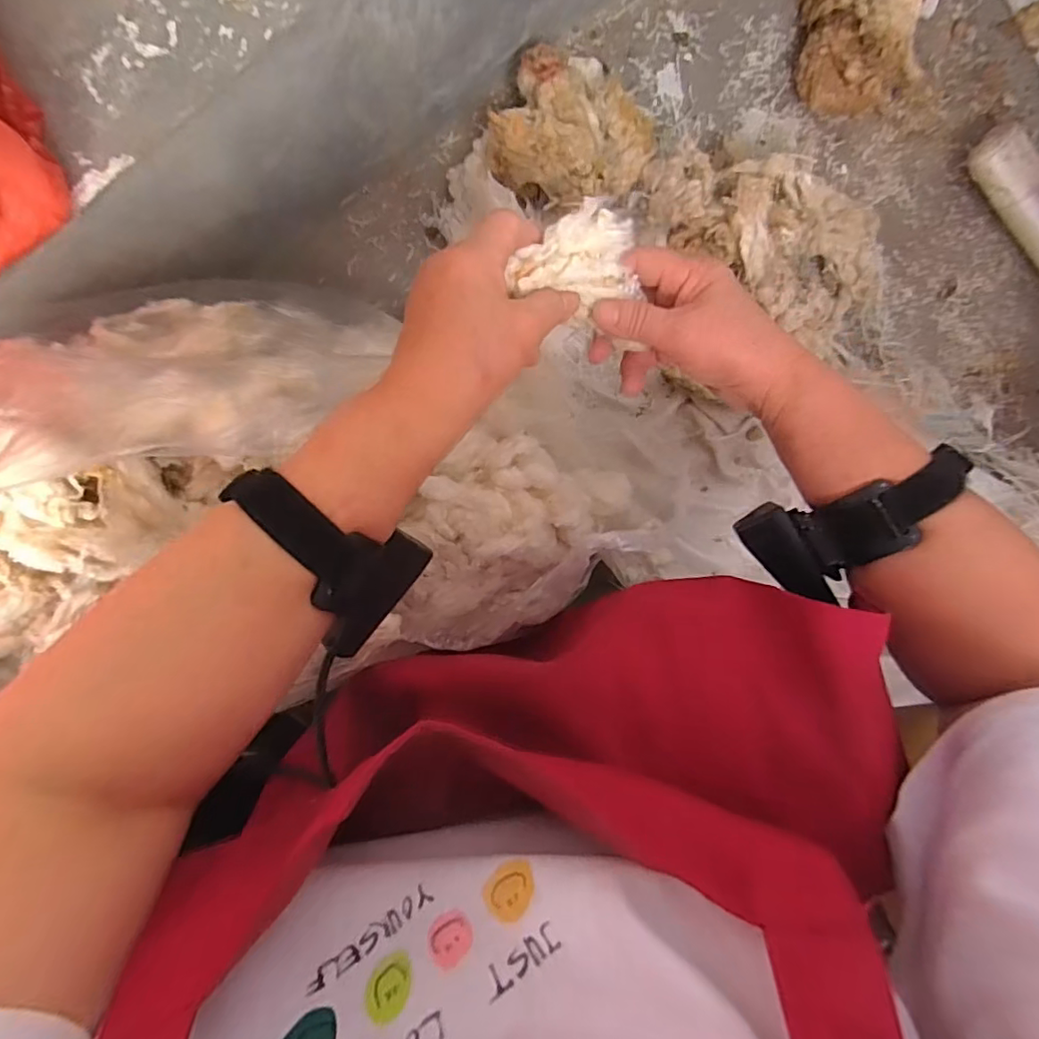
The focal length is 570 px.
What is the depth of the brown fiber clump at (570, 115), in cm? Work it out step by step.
Opposite edges: (483, 133), (655, 133)
Actual span ≈ 14.8 cm
Apparent span = 655 - 483 = 172 px
Depth = focal length · actual span / apparent span = 570 · 14.8 / 172 = 49.0 cm
